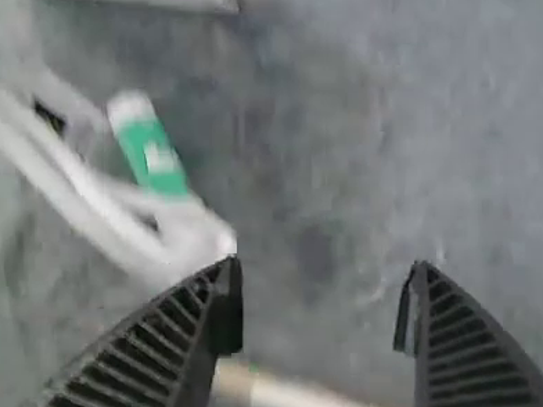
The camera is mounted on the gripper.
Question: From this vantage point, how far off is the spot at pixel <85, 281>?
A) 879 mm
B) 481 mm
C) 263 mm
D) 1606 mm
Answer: C) 263 mm

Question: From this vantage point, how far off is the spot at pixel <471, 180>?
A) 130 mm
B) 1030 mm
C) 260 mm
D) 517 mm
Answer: C) 260 mm

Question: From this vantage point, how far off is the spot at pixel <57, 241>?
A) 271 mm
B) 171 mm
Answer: A) 271 mm

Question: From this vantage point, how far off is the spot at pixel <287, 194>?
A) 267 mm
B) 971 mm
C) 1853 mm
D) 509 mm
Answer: A) 267 mm

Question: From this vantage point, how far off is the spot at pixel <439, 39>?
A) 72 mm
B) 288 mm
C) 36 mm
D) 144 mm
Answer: B) 288 mm

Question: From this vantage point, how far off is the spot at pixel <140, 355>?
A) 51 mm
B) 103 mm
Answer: B) 103 mm

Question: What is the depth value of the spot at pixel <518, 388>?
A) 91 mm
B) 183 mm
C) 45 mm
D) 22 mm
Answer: A) 91 mm

